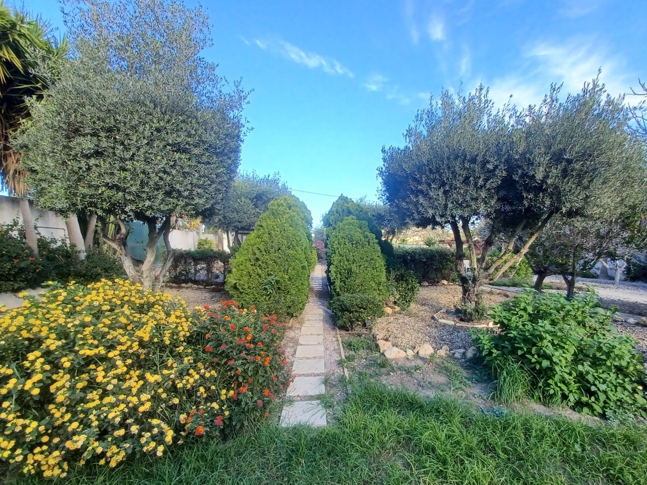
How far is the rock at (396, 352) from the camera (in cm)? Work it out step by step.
Endpoints: (383, 353), (406, 353)
Actual size ~ 31.1 cm
Size in pixels = 406 - 383 = 23 px
Focal length ~ 290 px
Distance = focal length * actual size / size in pixels = 290 * 31.1 / 23 = 392.1 cm
